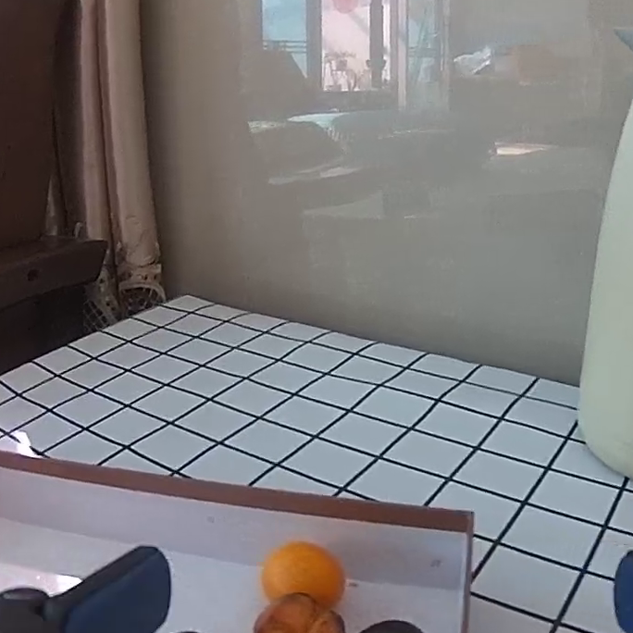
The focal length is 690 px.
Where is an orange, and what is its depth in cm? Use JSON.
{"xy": [301, 565], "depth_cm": 28.3}
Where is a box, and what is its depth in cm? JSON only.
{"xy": [3, 520], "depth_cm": 33.9}
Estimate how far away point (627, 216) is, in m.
0.352
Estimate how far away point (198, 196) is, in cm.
67.5
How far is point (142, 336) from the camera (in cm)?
59.1
